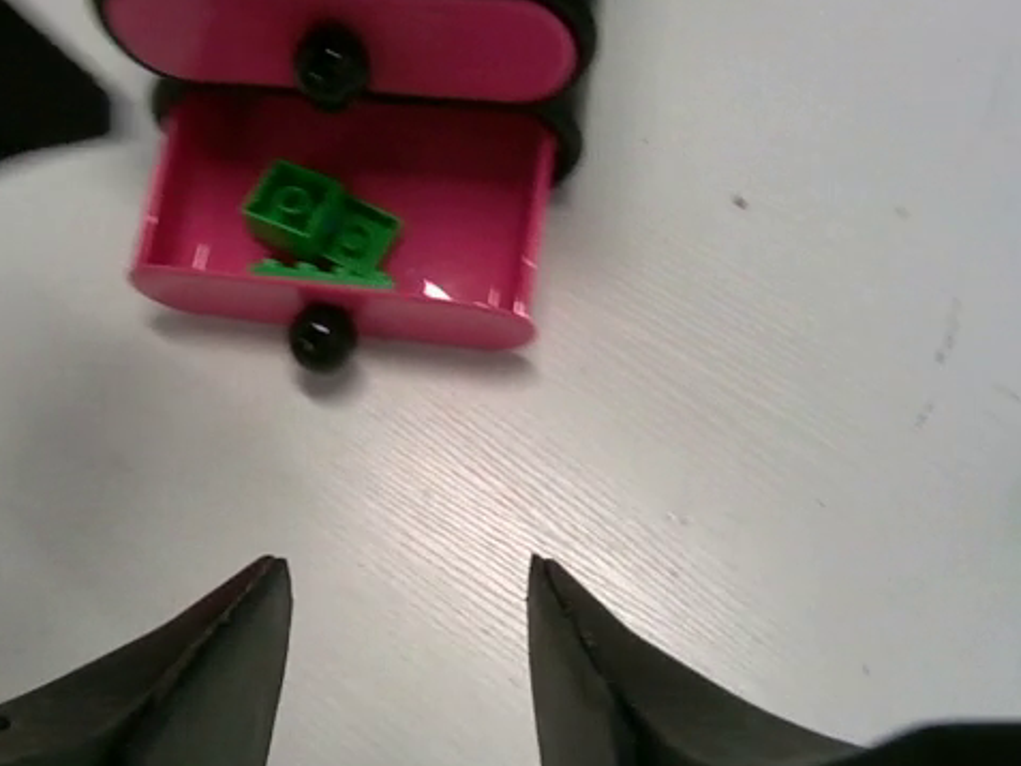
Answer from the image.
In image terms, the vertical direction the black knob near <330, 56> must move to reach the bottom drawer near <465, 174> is down.
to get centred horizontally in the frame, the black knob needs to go right.
